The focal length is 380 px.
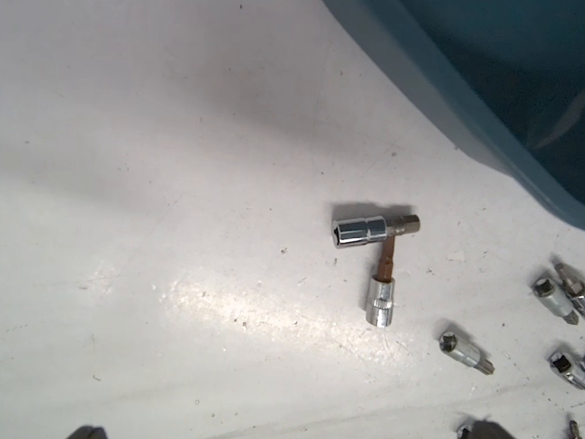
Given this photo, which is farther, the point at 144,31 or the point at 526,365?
the point at 526,365

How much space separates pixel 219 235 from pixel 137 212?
34 mm

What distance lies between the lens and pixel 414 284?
188 millimetres

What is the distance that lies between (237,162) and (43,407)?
0.137 metres

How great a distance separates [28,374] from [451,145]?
0.207 metres

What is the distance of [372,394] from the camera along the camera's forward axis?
20.2 cm

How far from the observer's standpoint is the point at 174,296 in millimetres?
164

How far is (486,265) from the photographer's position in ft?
0.633

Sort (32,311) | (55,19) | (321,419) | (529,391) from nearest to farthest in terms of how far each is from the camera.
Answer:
(55,19), (32,311), (321,419), (529,391)

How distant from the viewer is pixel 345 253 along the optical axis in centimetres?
17.5

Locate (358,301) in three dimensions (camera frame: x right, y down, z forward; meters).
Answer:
(0.030, 0.036, 0.184)

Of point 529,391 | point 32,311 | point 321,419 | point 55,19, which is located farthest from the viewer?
point 529,391

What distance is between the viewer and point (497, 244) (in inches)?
7.50

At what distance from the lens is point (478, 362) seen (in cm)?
20.2

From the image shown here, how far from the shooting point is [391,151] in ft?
0.544

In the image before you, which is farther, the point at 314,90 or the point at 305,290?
the point at 305,290

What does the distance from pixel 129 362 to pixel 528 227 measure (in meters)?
0.196

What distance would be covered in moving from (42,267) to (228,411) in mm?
107

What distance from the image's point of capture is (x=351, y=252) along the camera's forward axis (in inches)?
6.91

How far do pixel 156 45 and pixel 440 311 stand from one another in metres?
0.170

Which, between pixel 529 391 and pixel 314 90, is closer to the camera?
pixel 314 90

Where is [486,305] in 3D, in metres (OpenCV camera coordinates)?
(0.096, 0.040, 0.200)

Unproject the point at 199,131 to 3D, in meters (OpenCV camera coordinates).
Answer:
(-0.037, -0.032, 0.147)
